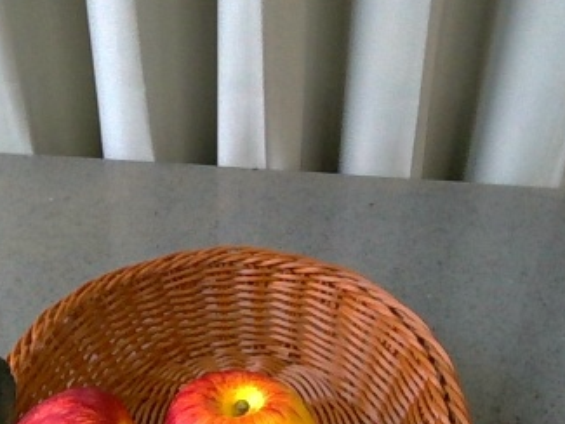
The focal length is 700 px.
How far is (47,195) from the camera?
63.4 centimetres

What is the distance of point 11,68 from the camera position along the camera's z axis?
0.654 meters

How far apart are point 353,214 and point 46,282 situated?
0.271m

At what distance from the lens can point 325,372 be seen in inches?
16.46

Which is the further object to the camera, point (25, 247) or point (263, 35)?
point (263, 35)

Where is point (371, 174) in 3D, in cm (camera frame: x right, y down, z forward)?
(8.6, -3.6, 69.2)

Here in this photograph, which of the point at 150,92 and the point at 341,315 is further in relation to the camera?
the point at 150,92

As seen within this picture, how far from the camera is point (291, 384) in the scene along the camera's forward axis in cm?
41.3

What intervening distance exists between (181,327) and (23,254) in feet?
0.633

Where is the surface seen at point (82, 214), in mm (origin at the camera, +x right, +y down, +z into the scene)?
(-178, 2, 604)

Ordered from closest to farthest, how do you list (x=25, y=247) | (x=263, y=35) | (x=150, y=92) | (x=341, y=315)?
(x=341, y=315), (x=25, y=247), (x=263, y=35), (x=150, y=92)

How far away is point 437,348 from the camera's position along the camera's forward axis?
35.9cm

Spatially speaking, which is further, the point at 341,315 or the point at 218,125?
the point at 218,125

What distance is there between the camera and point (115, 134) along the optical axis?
0.692m

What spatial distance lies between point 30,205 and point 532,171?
1.536 feet

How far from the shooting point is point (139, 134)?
68.5 cm

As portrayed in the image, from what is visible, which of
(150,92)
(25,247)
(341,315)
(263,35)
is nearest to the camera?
(341,315)

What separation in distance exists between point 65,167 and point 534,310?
0.451 meters

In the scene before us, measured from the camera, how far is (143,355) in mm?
418

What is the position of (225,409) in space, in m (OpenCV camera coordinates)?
(-0.026, 0.087, 0.303)

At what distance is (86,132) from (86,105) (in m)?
0.032

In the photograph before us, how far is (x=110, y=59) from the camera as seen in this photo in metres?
0.645

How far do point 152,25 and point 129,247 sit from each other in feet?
0.689
